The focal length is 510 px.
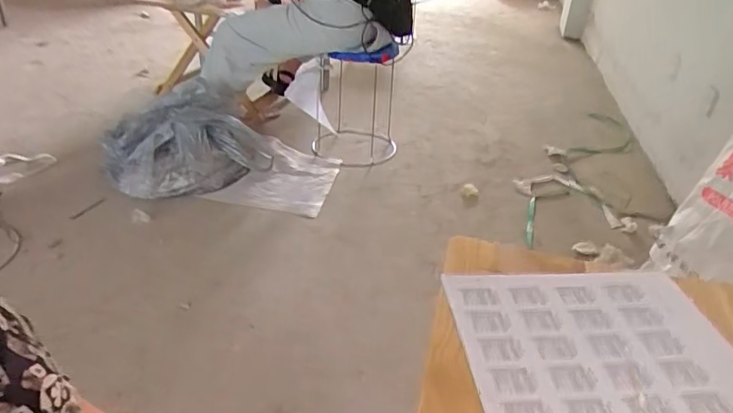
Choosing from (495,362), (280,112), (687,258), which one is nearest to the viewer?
(495,362)

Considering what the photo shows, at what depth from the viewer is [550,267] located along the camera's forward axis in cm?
64.4

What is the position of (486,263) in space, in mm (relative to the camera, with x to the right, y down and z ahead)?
(161, 76, 685)

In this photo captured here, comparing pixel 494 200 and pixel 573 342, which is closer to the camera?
pixel 573 342

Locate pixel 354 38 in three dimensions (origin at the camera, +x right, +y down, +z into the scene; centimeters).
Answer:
(-3.8, -50.8, 154.8)

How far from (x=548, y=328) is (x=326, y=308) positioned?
0.783 metres

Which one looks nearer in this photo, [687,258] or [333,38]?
[687,258]

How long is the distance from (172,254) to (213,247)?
11.4 cm

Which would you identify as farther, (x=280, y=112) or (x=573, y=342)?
(x=280, y=112)

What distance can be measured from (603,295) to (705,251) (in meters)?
0.519

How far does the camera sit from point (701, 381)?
499mm

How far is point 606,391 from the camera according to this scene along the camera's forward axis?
49.1 cm

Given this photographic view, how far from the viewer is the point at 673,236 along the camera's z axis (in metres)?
1.045

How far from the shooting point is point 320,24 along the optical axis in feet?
4.883

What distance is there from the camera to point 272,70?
2.249m

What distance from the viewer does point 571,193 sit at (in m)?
1.722

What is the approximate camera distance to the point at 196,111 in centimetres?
162.1

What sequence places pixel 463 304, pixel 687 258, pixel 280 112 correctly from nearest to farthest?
pixel 463 304, pixel 687 258, pixel 280 112

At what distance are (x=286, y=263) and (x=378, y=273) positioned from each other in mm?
260

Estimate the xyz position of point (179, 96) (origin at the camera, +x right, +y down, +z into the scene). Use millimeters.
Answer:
(-624, -365, 1709)

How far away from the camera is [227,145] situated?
1.710 meters

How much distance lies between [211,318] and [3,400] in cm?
110.2

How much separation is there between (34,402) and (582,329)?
505mm
